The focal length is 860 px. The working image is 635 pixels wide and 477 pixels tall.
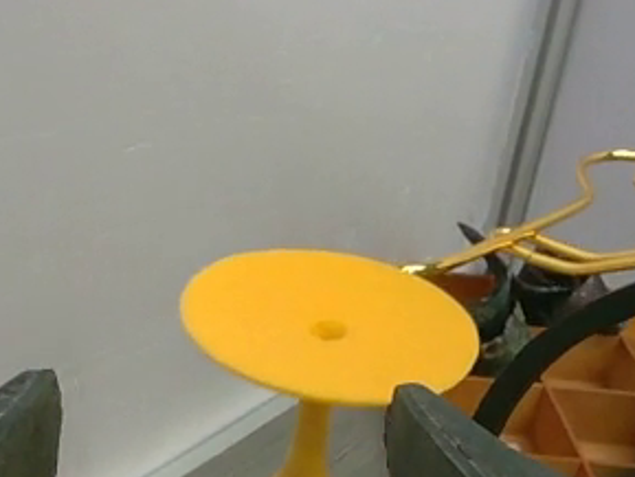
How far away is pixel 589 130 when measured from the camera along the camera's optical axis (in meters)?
0.847

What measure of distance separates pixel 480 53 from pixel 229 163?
321 millimetres

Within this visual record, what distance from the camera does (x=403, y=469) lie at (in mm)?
135

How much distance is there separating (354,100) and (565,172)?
0.333m

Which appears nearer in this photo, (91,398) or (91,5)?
(91,5)

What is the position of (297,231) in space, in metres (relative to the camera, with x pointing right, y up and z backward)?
(-0.015, 0.004, -0.612)

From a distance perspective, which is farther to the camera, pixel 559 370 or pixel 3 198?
pixel 559 370

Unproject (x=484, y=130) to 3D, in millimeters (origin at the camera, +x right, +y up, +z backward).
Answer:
(151, 98, -818)

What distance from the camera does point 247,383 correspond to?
61.3cm

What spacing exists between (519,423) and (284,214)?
222 mm

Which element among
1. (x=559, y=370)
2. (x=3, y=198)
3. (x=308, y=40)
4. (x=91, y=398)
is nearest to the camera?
(x=3, y=198)

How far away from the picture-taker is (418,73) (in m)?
0.680

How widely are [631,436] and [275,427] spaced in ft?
0.832

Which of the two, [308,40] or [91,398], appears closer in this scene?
[91,398]

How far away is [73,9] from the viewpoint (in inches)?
15.51

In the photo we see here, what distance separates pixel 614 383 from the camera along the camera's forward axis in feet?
2.235

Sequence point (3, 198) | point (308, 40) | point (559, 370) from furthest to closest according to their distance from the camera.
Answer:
point (559, 370)
point (308, 40)
point (3, 198)

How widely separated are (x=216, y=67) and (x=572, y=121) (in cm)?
47.4

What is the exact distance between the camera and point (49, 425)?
136 mm

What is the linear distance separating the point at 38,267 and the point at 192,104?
126mm

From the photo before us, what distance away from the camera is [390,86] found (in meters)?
0.651

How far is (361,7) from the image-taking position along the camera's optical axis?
23.12 inches

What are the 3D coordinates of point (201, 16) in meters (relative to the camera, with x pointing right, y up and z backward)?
(-0.063, 0.118, -0.464)
